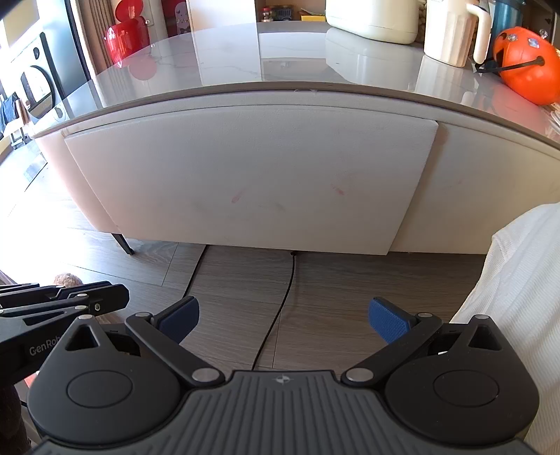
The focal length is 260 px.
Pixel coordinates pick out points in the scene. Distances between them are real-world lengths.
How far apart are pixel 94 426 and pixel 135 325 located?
0.05 meters

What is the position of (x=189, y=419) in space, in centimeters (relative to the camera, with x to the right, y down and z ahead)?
(-1.7, 3.6, 4.2)

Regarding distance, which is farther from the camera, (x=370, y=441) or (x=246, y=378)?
(x=246, y=378)

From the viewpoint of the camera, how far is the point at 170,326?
0.313 ft

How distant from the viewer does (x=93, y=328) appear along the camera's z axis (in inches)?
2.68

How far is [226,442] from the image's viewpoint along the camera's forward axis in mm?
37

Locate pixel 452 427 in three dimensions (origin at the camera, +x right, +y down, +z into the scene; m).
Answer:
(0.035, 0.037, 0.033)

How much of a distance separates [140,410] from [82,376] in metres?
0.02

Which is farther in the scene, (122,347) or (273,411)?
(122,347)

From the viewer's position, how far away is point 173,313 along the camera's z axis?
0.322ft

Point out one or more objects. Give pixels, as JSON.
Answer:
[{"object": "black cable", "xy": [269, 331]}]

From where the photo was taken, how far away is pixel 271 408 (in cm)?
4.6

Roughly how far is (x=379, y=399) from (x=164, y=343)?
0.06 m

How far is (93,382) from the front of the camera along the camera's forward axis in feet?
0.15

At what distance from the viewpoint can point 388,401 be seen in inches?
1.79

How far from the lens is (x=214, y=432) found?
0.128ft

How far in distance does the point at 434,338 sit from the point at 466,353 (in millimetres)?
19

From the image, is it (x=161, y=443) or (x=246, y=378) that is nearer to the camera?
(x=161, y=443)
